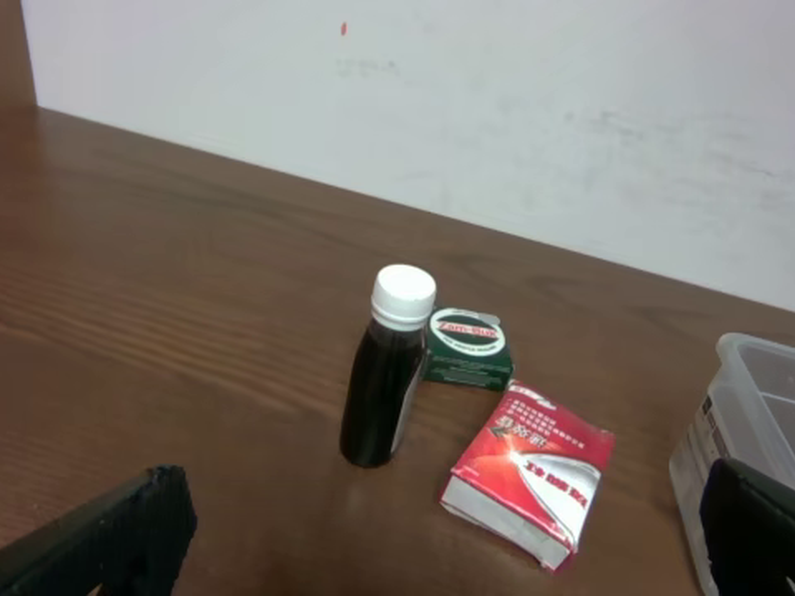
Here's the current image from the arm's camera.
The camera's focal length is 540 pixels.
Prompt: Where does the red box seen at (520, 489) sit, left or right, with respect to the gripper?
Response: Right.

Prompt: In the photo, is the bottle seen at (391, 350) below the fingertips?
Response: No.

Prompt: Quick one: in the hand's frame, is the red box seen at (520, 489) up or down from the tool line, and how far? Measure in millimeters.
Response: 131 mm down.

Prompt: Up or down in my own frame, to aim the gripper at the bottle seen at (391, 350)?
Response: Down.

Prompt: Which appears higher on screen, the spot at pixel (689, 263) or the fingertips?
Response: The spot at pixel (689, 263).

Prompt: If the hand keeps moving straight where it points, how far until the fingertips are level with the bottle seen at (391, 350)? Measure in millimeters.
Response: 153 mm.

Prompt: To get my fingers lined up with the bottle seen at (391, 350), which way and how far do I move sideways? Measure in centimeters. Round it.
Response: 2 cm to the left.

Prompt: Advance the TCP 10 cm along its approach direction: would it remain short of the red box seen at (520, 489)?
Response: Yes.

